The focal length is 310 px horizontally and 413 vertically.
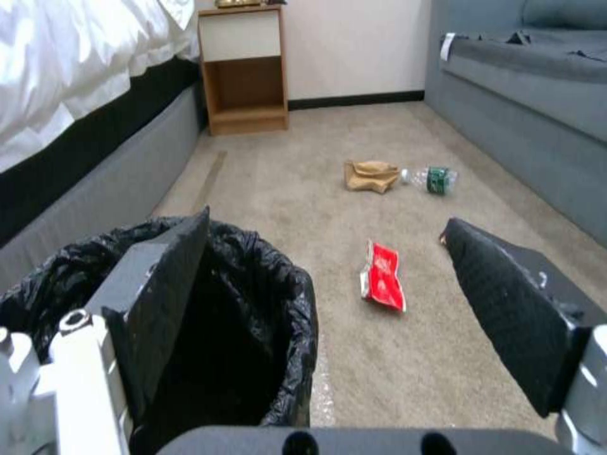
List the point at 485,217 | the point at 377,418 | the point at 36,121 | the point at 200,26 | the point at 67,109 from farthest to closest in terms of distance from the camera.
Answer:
the point at 200,26 > the point at 485,217 > the point at 67,109 > the point at 36,121 > the point at 377,418

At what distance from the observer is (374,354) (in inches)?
22.51

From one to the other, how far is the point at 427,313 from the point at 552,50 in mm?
731

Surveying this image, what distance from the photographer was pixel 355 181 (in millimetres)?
1044

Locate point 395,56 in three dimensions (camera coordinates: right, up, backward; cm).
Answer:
(53.1, 73.9, -178.5)

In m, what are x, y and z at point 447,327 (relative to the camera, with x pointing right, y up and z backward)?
(0.282, -0.149, -0.607)

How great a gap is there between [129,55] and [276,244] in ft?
1.764

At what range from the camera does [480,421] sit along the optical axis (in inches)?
18.62

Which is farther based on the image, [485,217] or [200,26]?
[200,26]

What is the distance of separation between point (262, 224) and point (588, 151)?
0.854 metres

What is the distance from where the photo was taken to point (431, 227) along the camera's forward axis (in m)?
0.863

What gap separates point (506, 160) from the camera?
1085mm

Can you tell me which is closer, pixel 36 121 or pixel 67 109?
pixel 36 121

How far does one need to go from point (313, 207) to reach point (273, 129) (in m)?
0.720

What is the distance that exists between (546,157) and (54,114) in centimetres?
123.8

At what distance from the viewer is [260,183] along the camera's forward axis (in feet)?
3.712

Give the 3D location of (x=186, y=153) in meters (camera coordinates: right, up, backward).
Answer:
(-0.495, 0.231, -1.300)

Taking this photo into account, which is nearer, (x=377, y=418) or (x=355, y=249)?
(x=377, y=418)

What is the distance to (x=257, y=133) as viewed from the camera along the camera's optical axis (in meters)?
1.563

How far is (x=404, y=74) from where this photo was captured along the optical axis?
5.967 feet

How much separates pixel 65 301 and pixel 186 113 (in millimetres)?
1168

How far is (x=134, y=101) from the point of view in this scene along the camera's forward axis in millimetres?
975

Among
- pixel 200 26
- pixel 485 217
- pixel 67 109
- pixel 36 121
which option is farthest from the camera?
pixel 200 26
